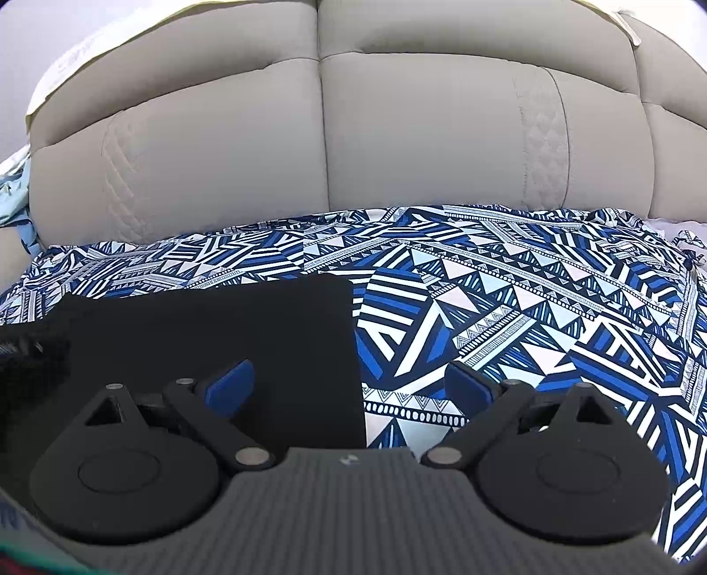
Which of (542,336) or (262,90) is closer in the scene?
(542,336)

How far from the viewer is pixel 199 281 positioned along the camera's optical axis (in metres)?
0.31

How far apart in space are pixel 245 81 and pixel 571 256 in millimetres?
499

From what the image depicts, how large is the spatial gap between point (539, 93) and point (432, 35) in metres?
0.19

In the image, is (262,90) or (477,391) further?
(262,90)

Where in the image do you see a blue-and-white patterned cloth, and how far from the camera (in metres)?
[507,301], 0.250 metres

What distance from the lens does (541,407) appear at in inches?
2.99

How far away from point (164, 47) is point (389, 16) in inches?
14.47

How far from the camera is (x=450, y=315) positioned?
24.4 cm

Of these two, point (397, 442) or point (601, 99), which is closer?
point (397, 442)

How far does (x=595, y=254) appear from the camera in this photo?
0.31m

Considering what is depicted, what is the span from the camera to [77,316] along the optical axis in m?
0.23

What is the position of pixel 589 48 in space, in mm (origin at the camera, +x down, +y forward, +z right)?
(-418, 360, 430)

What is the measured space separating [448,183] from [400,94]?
146mm

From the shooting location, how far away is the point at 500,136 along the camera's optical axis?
410mm

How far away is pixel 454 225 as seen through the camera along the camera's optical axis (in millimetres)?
392

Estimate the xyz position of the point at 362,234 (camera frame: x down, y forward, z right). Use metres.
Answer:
(-0.055, 0.385, 0.014)

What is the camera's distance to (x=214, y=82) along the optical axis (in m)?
0.42
